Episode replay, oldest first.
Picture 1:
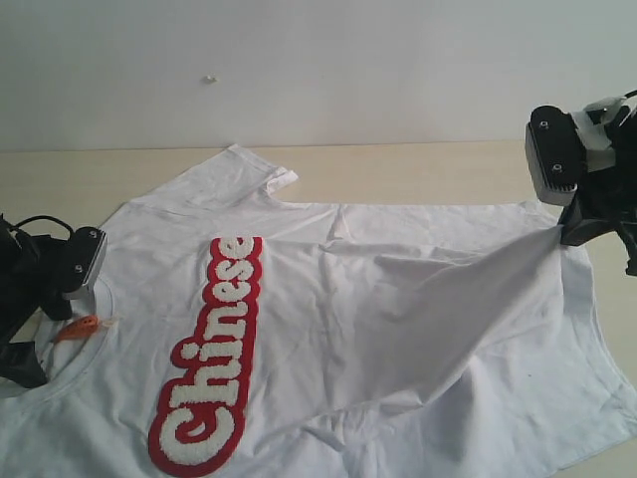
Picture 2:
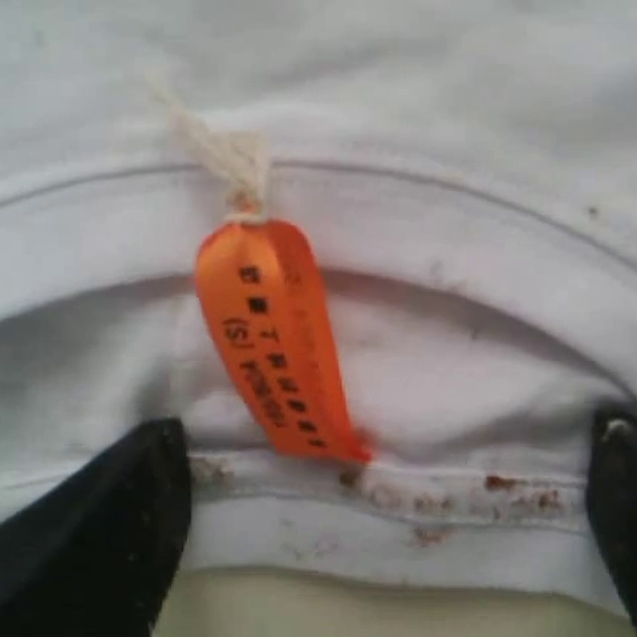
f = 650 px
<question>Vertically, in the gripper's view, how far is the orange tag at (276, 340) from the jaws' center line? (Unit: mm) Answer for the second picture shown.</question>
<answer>up by 31 mm</answer>
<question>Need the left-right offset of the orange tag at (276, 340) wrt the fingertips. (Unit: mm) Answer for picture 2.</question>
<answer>left by 17 mm</answer>
